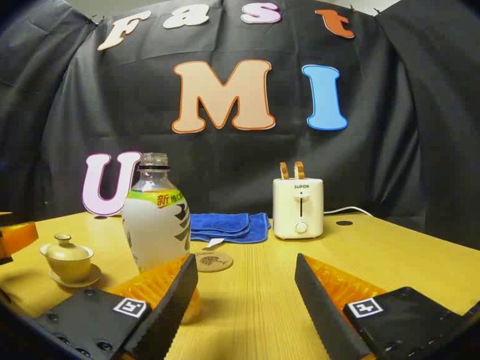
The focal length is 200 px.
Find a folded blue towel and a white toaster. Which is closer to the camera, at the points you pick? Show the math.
Folded blue towel: pixel (224, 226), depth ~ 51.9 cm
White toaster: pixel (297, 206), depth ~ 44.1 cm
Depths: 44.1 < 51.9
Closer to the camera: white toaster
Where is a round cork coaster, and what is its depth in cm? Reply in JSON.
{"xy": [213, 261], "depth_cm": 33.5}
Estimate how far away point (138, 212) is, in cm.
13.4
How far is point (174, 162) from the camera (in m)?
0.685
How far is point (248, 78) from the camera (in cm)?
65.2
